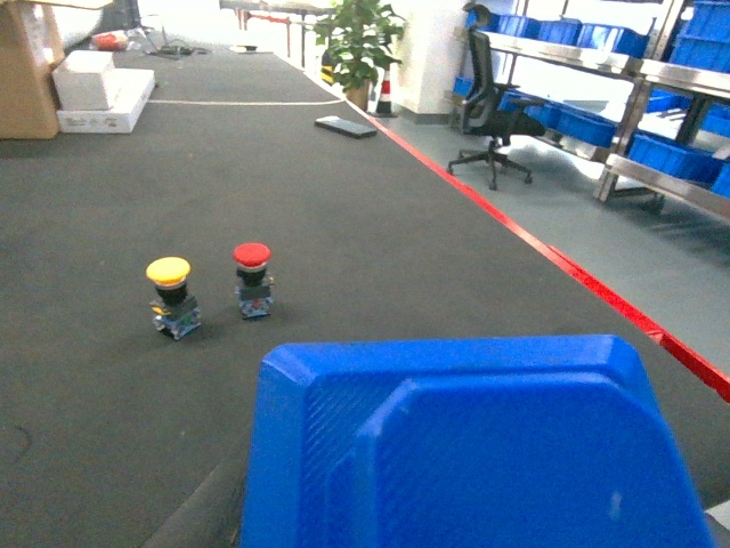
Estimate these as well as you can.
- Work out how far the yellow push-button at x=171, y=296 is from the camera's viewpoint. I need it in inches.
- 17.8 inches
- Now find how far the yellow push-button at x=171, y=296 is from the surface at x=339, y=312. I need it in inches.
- 7.2 inches
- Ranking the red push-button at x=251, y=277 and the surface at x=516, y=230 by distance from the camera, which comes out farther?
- The surface at x=516, y=230
